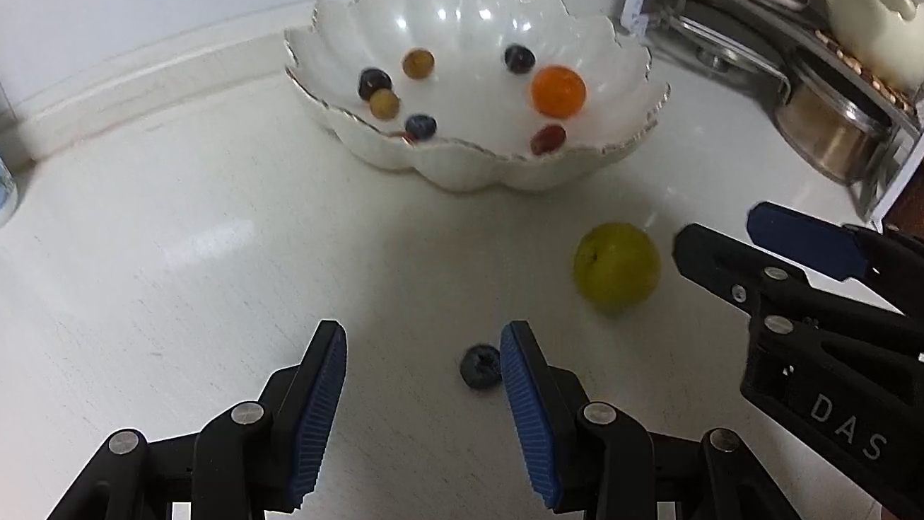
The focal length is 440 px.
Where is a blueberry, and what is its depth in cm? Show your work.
Location: (481, 364)
Endpoints: (477, 343), (482, 391)
Span in pixels = √((482 - 477)² + (391 - 343)²) = 48 px
True span ≈ 2.3 cm
Distance from the camera = focal length · true span / span in pixels = 440 · 2.3 / 48 = 21.1 cm
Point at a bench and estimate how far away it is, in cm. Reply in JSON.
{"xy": [145, 293], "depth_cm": 22.4}
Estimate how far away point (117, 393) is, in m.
0.180
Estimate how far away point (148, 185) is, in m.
0.285
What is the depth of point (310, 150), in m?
0.313
